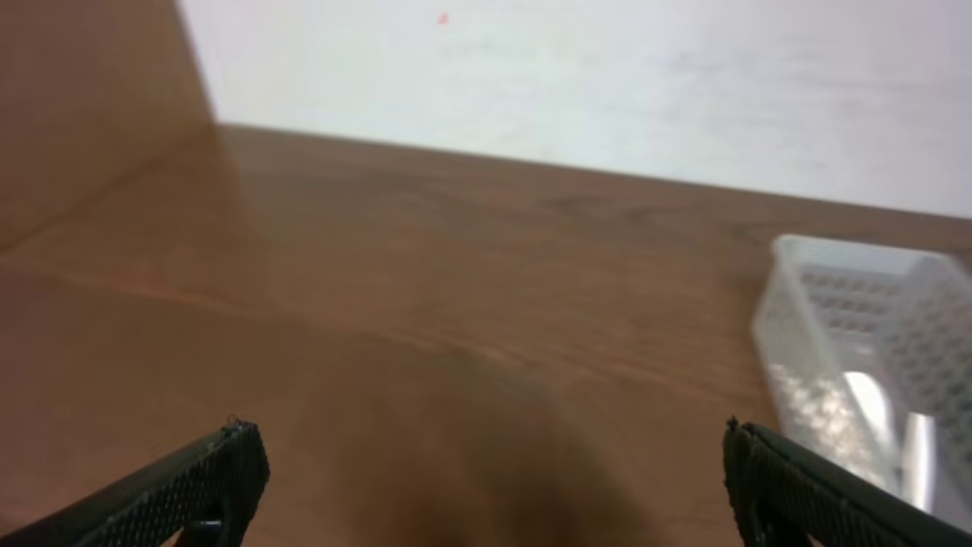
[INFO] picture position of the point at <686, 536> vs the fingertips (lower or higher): lower
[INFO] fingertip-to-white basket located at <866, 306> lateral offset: 0.308 metres right
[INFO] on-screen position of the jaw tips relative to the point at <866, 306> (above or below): below
